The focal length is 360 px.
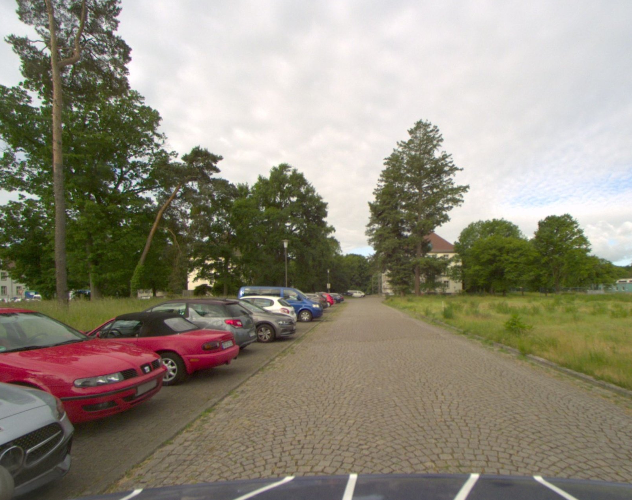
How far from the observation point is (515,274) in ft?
178

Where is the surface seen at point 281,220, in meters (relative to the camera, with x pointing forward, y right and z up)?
(75.41, -6.57, 5.59)

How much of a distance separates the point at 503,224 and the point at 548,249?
34.3m

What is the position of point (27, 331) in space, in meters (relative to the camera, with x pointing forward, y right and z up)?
(5.19, -3.83, -1.13)

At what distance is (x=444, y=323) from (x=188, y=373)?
1330 centimetres

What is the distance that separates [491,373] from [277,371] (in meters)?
4.64

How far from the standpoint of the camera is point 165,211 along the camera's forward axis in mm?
47513

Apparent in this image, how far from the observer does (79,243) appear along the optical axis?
43.1 m

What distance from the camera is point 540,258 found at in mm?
44983

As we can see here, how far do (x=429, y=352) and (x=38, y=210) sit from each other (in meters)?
77.9

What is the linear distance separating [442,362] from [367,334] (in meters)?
5.73

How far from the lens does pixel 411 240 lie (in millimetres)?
56894

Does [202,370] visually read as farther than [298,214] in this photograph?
No

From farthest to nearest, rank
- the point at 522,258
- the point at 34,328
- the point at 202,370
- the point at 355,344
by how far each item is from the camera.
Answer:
the point at 522,258 → the point at 355,344 → the point at 202,370 → the point at 34,328

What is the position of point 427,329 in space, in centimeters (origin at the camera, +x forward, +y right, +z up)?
(1514, 497, -348)

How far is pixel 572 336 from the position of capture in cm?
1057

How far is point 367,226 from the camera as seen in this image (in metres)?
65.2

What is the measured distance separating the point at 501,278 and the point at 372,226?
2489 cm

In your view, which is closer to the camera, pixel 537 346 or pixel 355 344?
pixel 537 346

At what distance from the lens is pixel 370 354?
9.29m

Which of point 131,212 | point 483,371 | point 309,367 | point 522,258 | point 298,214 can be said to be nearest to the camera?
point 483,371

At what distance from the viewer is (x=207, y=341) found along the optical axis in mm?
6749

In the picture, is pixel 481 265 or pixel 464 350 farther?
pixel 481 265
